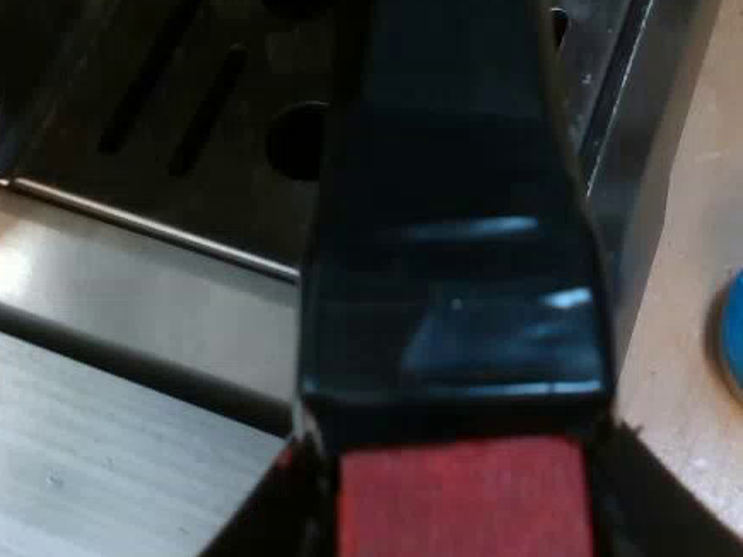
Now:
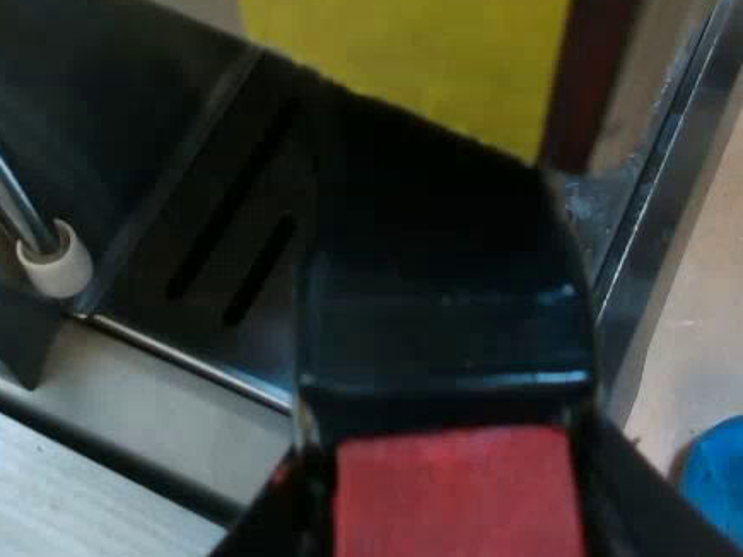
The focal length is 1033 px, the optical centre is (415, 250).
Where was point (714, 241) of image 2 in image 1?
[734, 65]
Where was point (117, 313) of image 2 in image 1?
[41, 174]
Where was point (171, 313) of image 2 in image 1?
[107, 169]
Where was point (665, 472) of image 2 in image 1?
[701, 319]
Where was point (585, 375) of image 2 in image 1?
on the gripper
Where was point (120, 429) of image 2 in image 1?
[58, 303]
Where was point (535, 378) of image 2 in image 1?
moved
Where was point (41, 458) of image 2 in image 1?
out of view
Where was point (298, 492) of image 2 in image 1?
on the gripper
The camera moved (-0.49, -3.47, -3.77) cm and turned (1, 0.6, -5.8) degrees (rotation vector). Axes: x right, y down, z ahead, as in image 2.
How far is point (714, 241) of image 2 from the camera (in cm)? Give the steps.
Match in image 1: (734, 65)
Lens distortion: small
With the camera's turn undone = (734, 65) rotated by (-1, -0.6, 5.8) degrees = (737, 116)
Disparity in y = 116 - 241 = -125 px
Pixels from centre = 116 - 250 = -134 px
Depth = (focal length * move down - pixels from centre * move ahead) / disparity = (1033 * (-3.47) - (-134) * (-3.77)) / (-125) = (-3584.51 - 505.18) / (-125) = -4089.69 / (-125) = 32.7 cm
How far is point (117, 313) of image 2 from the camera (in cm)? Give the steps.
Match in image 1: (41, 174)
Lens distortion: small
With the camera's turn undone = (41, 174) rotated by (-1, -0.6, 5.8) degrees = (38, 154)
Disparity in y = 154 - 313 = -159 px
Pixels from centre = 154 - 250 = -96 px
Depth = (focal length * move down - pixels from centre * move ahead) / disparity = (1033 * (-3.47) - (-96) * (-3.77)) / (-159) = (-3584.51 - 361.92) / (-159) = -3946.43 / (-159) = 24.8 cm
